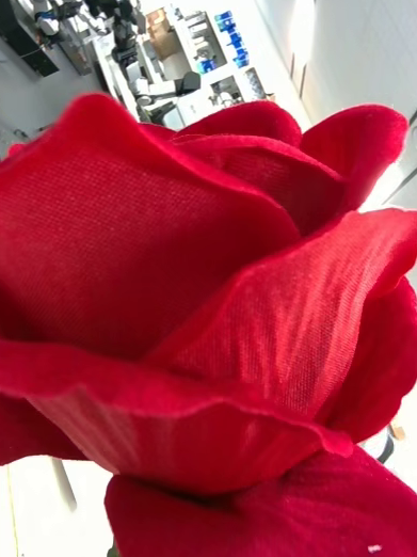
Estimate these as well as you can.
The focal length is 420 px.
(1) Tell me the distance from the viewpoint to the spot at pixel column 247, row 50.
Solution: 5.72 meters.
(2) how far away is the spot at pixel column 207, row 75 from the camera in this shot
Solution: 5.63 meters.
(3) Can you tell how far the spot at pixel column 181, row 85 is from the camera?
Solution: 2.16 meters.
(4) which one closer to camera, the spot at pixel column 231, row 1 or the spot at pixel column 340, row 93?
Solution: The spot at pixel column 340, row 93.
